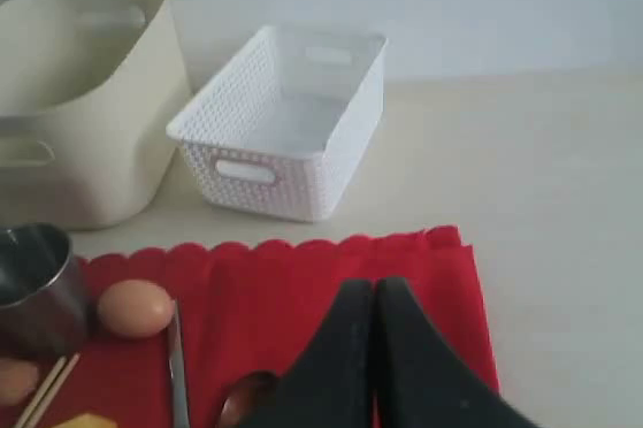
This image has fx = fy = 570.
Input: If the gripper moves 40 centimetres in the direction it points, is it still short of the dark wooden spoon @ (251, 391), or not? Yes or no?
Output: No.
Input: How far away from the fingertips is the egg @ (134, 308)? Round it.
Output: 34 centimetres.
Input: Measure how far the red cloth @ (254, 305) is from the gripper's fingertips. Round it.
Output: 34 centimetres.
Input: Need to align with the dark wooden spoon @ (251, 391): what's my horizontal and vertical correction? Round it.
Output: 8 centimetres left; 20 centimetres down.
